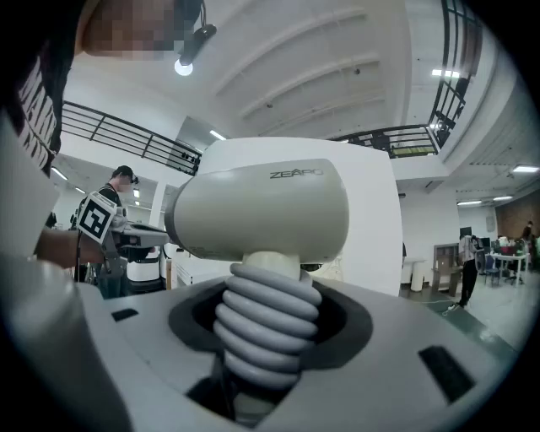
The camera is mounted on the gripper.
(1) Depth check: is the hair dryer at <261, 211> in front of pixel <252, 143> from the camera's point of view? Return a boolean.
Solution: true
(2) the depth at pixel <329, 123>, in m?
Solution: 4.148
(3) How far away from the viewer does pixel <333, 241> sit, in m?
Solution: 0.078
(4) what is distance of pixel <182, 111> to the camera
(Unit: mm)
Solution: 2858
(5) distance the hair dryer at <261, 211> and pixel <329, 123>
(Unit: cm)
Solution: 592.5
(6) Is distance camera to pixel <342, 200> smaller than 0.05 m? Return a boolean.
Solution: false
